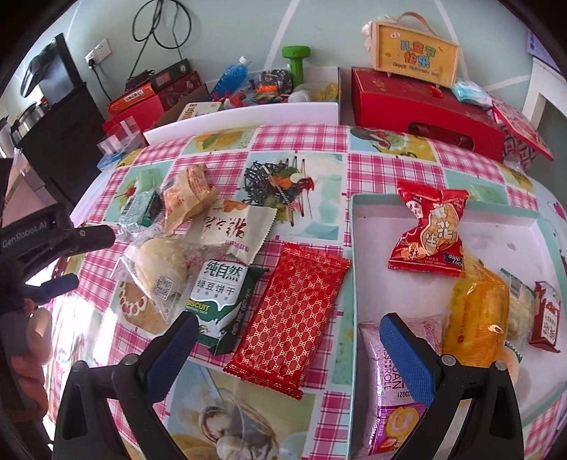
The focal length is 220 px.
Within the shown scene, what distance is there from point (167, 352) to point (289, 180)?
0.207 m

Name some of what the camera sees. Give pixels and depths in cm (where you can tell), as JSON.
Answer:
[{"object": "yellow case", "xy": [416, 53]}, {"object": "green biscuit packet", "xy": [221, 297], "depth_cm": 15.5}, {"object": "white box", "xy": [358, 219]}, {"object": "pink roll packet", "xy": [393, 389], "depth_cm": 9.7}, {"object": "red peanut bag", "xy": [430, 230], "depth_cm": 13.6}, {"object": "blue bottle", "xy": [230, 76], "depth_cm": 41.7}]

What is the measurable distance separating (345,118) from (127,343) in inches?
21.04

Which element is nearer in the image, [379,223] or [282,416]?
[282,416]

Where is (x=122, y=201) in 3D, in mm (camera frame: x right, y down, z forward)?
(-266, -79, 273)

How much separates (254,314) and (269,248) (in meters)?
0.065

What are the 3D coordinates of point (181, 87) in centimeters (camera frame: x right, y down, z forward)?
(-29.9, -45.6, 43.3)

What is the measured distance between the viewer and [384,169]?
0.219 meters

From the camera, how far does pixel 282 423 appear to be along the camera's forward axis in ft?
0.403

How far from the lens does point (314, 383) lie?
13.7 cm

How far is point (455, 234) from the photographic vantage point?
5.05 inches

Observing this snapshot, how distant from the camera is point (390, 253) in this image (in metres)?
0.177

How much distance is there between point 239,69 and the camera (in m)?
0.402

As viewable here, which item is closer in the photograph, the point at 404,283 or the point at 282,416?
the point at 282,416

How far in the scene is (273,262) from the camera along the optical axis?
19.4 cm

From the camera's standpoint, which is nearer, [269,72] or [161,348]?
[161,348]

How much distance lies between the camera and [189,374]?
148 millimetres

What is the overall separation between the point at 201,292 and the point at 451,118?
46.4cm
